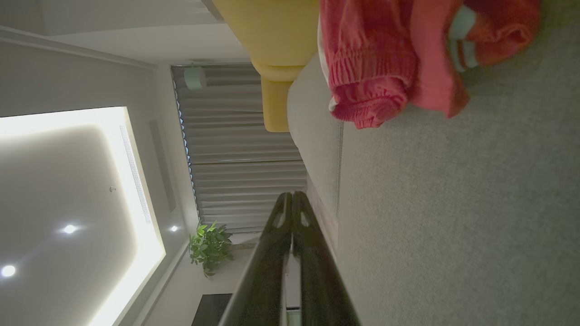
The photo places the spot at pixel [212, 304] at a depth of 9.2ft.
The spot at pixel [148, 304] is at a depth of 9.4ft.
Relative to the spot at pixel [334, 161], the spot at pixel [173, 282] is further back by 8.8ft.
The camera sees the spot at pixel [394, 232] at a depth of 0.7ft.
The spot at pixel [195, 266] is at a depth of 11.9ft.
